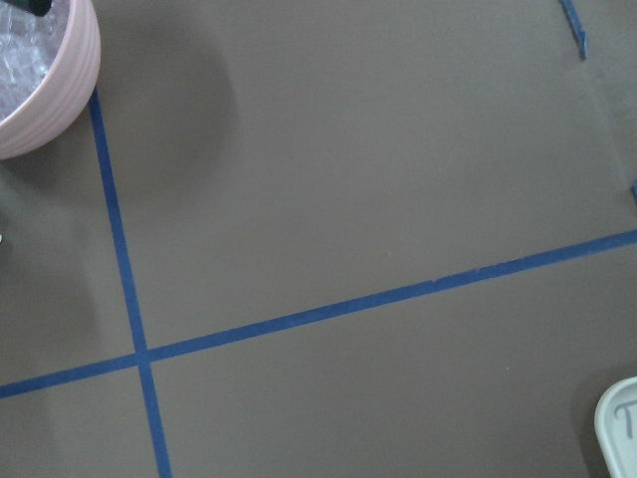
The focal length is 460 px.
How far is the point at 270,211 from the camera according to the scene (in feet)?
1.195

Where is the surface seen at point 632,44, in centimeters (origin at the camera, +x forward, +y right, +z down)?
(36.3, 24.8, -15.6)

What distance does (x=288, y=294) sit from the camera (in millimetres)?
357

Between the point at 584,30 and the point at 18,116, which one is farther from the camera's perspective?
the point at 584,30

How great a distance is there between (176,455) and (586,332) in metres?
0.320

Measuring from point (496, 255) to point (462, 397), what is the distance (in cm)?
10.9

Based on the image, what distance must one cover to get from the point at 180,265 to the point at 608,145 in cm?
34.5

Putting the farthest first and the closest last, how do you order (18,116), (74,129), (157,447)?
1. (74,129)
2. (157,447)
3. (18,116)

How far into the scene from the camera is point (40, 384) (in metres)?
0.359

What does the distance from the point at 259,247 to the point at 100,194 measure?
137mm

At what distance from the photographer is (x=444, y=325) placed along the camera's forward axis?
1.144 ft

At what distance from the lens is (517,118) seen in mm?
362

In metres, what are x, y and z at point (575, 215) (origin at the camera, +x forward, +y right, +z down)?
(0.352, 0.196, -0.020)

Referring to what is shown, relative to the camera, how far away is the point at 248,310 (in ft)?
1.171

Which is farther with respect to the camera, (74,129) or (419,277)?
(74,129)

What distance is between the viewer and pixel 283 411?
1.141 feet

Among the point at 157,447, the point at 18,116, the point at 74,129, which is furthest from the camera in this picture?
the point at 74,129

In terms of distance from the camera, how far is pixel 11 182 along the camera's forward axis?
1.238ft

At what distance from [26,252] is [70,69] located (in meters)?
0.151

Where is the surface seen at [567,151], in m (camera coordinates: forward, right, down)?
(0.357, 0.192, -0.069)

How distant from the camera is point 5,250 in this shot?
37.2 cm

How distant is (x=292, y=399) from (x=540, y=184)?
25.1 cm

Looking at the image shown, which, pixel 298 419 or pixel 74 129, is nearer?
pixel 298 419
